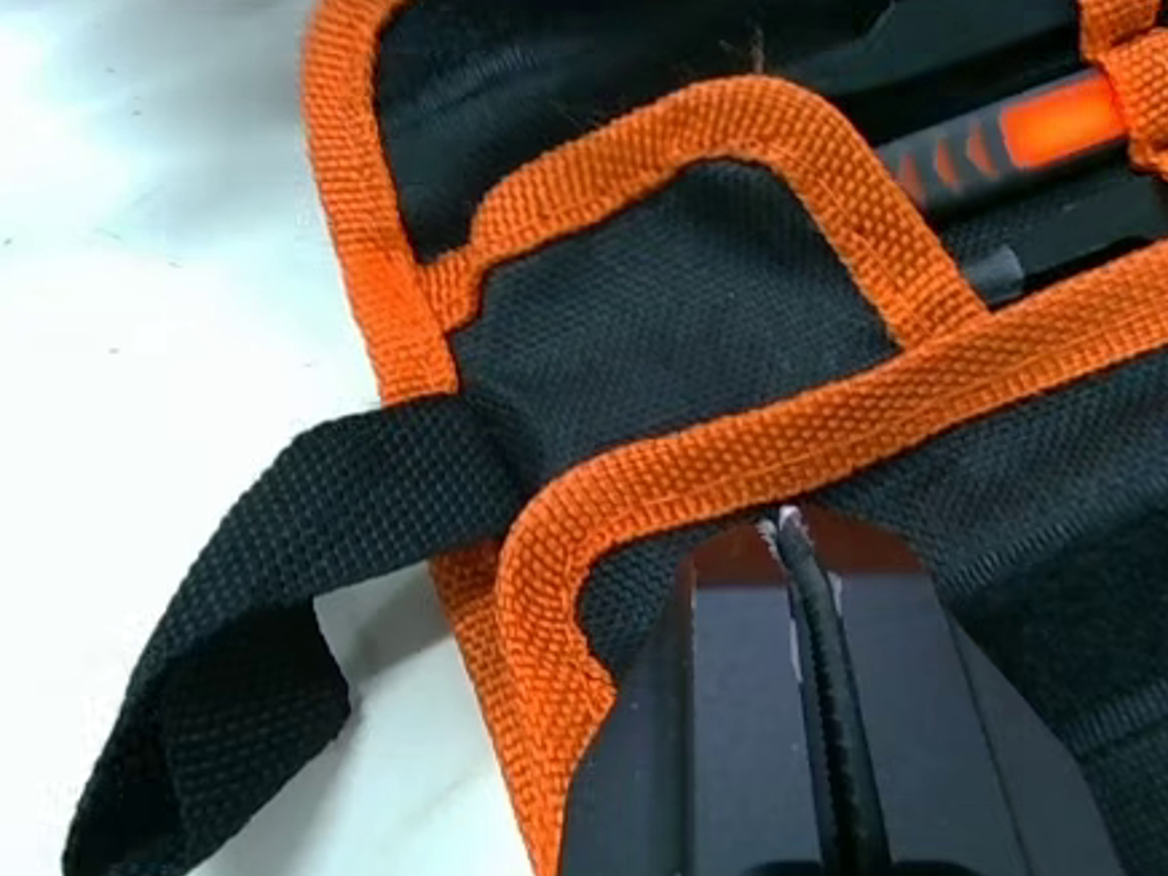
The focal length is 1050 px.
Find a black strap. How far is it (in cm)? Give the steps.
Pixel: (237, 695)
Edges: (185, 579), (347, 714)
Size in the image = sqrt((347 - 185)^2 + (714 - 579)^2) = 211 px
Physical size: about 2.2 cm
Distance = focal length * physical size / size in the image = 1050 * 2.2 / 211 = 10.9 cm
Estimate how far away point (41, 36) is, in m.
0.174
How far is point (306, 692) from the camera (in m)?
0.110
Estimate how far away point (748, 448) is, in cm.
10.8
